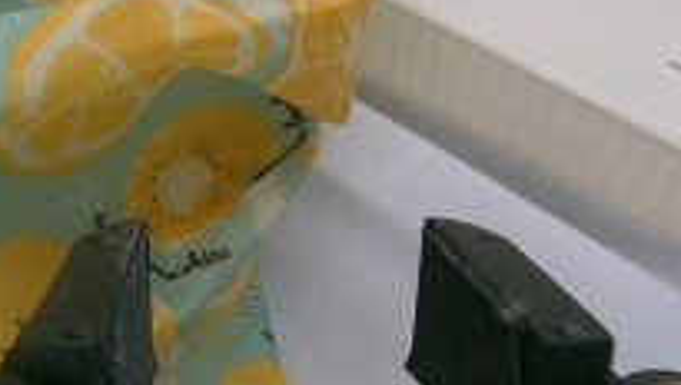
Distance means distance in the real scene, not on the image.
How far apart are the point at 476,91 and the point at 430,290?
0.489ft

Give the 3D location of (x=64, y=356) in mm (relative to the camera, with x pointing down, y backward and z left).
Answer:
(16, -68, 28)

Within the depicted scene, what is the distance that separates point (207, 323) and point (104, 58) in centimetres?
8.4

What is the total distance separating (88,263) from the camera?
0.09 m

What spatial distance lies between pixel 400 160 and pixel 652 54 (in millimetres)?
102

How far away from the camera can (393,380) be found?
0.20 meters

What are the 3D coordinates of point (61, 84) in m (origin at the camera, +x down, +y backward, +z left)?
(-0.018, -0.119, 0.047)

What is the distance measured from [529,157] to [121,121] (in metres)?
0.15

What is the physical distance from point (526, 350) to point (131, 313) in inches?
1.80

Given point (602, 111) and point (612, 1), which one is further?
point (612, 1)

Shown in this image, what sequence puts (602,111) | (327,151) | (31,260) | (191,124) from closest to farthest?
(31,260) < (191,124) < (602,111) < (327,151)

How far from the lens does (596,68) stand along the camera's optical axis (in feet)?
0.90

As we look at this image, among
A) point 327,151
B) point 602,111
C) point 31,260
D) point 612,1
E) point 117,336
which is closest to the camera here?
point 117,336

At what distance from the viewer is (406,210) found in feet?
0.78

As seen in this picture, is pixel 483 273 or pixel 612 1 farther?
pixel 612 1

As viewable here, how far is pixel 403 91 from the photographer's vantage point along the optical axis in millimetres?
264

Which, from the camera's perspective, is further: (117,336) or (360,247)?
(360,247)

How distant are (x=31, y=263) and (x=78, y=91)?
3.1 centimetres

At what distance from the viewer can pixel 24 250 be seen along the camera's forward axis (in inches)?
4.59

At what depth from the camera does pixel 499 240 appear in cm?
10.0

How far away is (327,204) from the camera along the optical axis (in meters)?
0.24

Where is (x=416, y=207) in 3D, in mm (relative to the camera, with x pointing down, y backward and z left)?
(5, -238, -24)

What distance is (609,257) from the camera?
22.8cm
